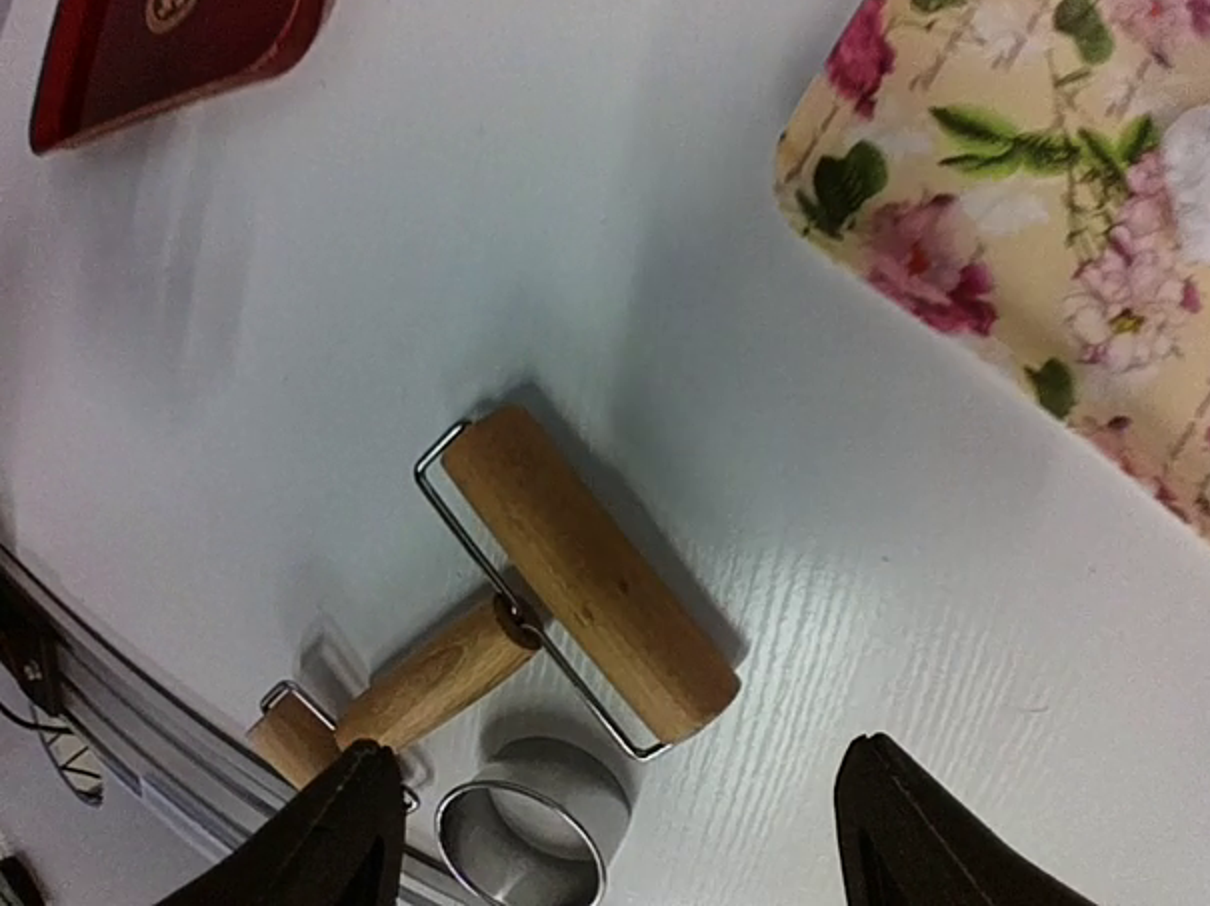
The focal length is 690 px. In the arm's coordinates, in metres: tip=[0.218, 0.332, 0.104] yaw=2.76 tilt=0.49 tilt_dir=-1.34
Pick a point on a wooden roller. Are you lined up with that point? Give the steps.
Wooden roller: pixel (581, 575)
Going straight down, the gripper lands at: (741, 578)
Offset right in the picture ≈ -0.039 m
Offset up in the picture ≈ 0.006 m
Picture right, in the arm's axes = (cos(yaw), sin(yaw)) = (cos(2.76), sin(2.76)) = (-0.928, 0.372)
Picture up, in the arm's axes = (-sin(yaw), cos(yaw)) = (-0.372, -0.928)
Move = offset right × picture right + offset up × picture up = -0.039 × (-0.928, 0.372) + 0.006 × (-0.372, -0.928) = (0.034, -0.020) m
Goal = tip + move = (0.218, 0.332) + (0.034, -0.020) = (0.252, 0.312) m
Length of the move = √(0.034² + (-0.020)²) = 0.039 m
Lined up (within 0.02 m)? 0.039 ≥ 0.02, so no
